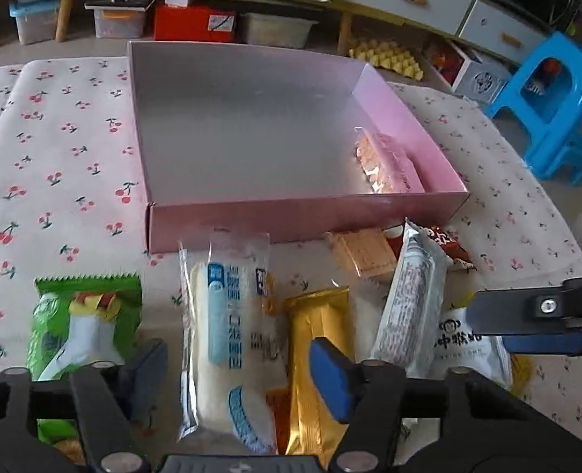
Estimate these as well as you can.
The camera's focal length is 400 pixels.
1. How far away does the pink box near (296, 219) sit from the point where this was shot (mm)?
250mm
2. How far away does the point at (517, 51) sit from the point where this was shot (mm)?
1239mm
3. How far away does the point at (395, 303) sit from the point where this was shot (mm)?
215mm
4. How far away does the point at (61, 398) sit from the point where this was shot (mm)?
78mm
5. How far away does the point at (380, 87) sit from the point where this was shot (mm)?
389mm
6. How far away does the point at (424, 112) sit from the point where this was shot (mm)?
464mm
